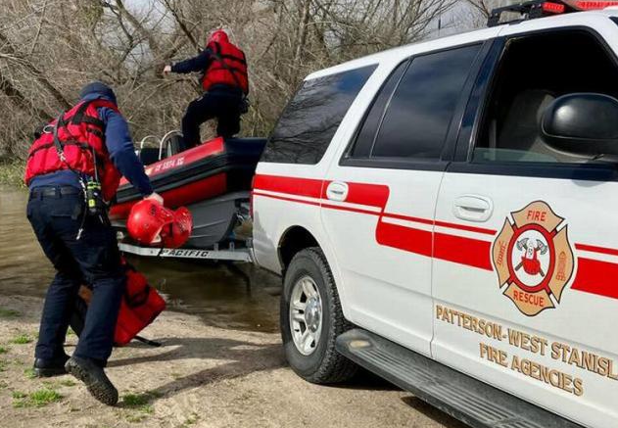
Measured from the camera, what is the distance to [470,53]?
144 inches

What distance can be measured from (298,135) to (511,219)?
2247 mm

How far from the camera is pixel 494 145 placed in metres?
3.46

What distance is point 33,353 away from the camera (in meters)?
5.17

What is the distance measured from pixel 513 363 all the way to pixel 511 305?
25cm

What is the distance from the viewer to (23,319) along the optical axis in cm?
622

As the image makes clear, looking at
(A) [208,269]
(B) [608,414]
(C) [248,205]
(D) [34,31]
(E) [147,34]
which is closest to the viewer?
(B) [608,414]

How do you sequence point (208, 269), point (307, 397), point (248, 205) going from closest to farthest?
point (307, 397) → point (248, 205) → point (208, 269)

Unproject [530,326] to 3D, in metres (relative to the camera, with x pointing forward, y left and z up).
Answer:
(2.95, -0.85, -0.43)

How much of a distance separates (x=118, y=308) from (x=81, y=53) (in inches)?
383

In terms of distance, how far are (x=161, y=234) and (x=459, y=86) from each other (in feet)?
7.41

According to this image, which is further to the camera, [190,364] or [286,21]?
[286,21]

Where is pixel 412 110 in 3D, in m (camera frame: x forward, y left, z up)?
(3.95, -0.55, 0.55)

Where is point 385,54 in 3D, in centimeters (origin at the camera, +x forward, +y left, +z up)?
(444, -45, 95)

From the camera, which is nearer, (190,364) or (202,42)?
(190,364)

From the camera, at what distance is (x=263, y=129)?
15.9 metres

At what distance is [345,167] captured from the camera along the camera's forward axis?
4.27 meters

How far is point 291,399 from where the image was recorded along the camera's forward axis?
14.4ft

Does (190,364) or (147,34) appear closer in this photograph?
(190,364)

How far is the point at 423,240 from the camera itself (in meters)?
3.51

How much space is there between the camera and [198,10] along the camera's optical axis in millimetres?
15241

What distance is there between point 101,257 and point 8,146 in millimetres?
13775

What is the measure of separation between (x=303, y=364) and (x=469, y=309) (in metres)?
1.70
